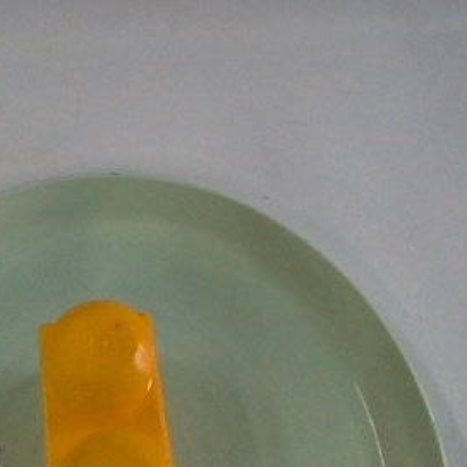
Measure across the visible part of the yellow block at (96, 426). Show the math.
Actual span ≈ 2.8 cm
Edges: (43, 430), (164, 423)
Span in pixels = √((164 - 43)² + (430 - 423)²) = 121 px
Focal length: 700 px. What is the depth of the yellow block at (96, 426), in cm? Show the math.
Distance from the camera = focal length · actual span / span in pixels = 700 · 2.8 / 121 = 16.2 cm
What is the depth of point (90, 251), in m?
0.233
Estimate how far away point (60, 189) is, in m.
0.241
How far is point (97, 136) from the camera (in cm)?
27.9
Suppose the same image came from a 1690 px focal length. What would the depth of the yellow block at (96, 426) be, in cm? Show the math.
Distance from the camera = focal length · actual span / span in pixels = 1690 · 2.8 / 121 = 39.1 cm
